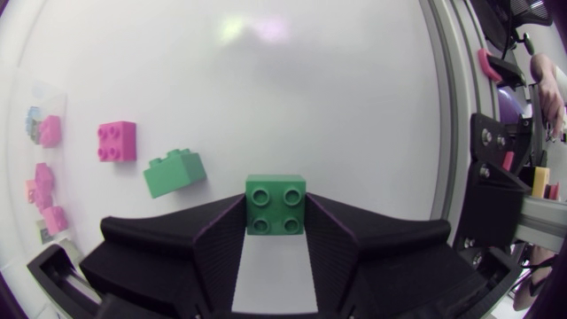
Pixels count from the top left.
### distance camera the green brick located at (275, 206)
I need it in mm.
98 mm.

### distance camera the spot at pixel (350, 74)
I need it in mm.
143 mm.

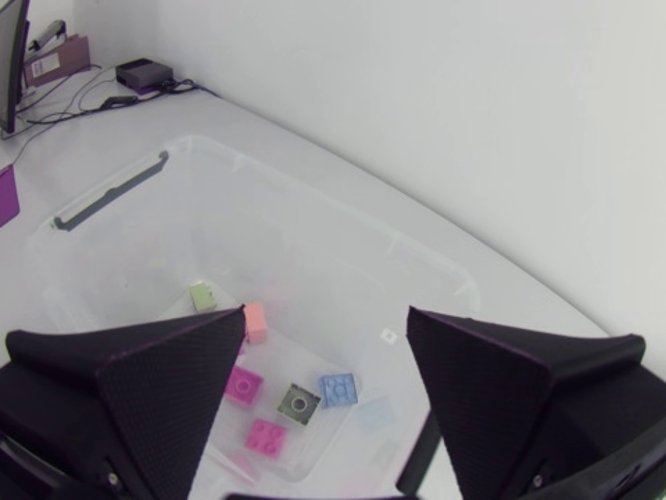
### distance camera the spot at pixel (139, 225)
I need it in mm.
252 mm.

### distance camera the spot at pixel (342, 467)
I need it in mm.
251 mm.

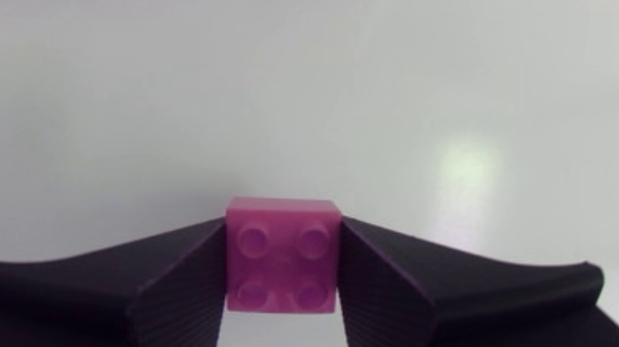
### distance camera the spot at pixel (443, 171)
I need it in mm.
168 mm.

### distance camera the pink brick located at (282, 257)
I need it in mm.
98 mm.

